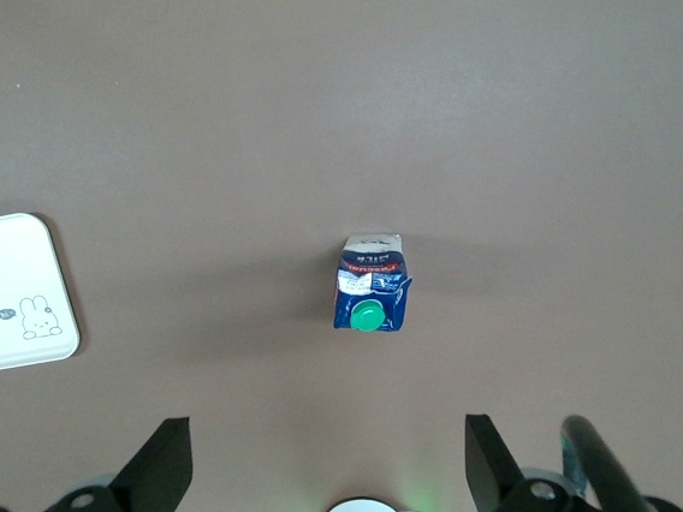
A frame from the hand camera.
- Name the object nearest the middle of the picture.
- A small drink carton.
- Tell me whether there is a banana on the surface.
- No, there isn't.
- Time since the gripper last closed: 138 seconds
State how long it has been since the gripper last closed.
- It has been 138 seconds since the gripper last closed.
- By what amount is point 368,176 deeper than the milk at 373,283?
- Around 17.6 centimeters
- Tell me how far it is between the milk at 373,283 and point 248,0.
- Around 41.1 centimeters
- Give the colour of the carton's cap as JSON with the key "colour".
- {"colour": "green"}
